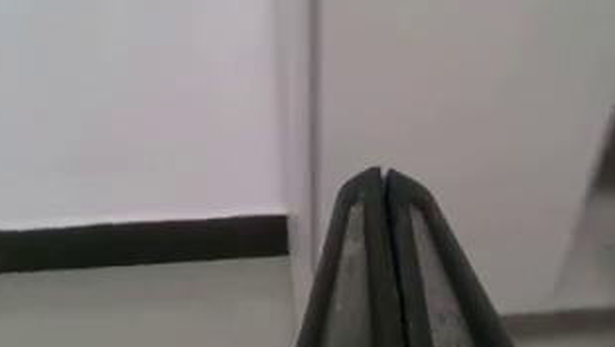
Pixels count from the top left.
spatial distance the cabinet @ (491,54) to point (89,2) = 40.0 centimeters
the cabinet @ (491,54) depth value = 43.6 centimeters
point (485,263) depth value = 54.5 centimeters
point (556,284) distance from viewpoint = 57.4 centimeters
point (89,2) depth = 63.7 centimeters
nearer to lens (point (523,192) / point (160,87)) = point (523,192)
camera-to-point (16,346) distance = 70.9 centimeters
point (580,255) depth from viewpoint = 66.5 centimeters
